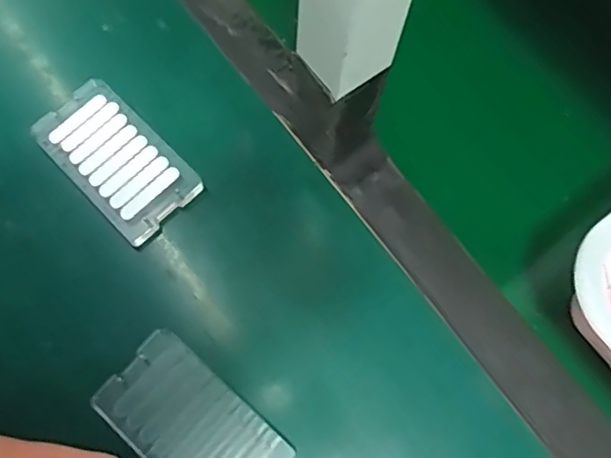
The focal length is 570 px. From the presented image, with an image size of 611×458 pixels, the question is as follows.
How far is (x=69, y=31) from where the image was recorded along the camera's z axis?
455 millimetres

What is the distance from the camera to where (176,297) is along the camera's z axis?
382 mm

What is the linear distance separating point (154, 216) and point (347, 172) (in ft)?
0.461

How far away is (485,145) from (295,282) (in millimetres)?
460

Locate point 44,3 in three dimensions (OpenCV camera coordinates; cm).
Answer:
(-21.4, -18.3, 45.8)

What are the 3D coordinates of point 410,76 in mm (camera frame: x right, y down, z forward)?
(127, -187, 724)

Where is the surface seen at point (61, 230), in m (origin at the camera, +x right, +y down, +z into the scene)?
(-0.176, 0.001, 0.396)

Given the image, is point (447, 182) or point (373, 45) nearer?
point (373, 45)

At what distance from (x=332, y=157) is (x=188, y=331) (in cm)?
15.4

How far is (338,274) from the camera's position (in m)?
0.404

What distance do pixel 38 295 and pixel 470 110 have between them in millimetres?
570

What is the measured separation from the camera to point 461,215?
31.03 inches

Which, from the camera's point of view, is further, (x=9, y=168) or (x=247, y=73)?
(x=247, y=73)

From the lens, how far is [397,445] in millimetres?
363

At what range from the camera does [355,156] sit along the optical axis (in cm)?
41.5

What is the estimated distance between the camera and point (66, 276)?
15.32 inches

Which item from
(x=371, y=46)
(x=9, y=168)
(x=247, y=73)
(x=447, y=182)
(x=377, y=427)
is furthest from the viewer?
(x=447, y=182)

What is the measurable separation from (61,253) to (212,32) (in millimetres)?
213

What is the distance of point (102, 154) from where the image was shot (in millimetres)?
405

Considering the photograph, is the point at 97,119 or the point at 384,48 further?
the point at 97,119

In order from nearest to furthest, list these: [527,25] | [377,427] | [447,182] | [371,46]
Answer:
1. [371,46]
2. [377,427]
3. [527,25]
4. [447,182]

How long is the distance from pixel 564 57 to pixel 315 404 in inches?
22.22

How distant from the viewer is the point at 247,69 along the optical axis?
44.8 centimetres
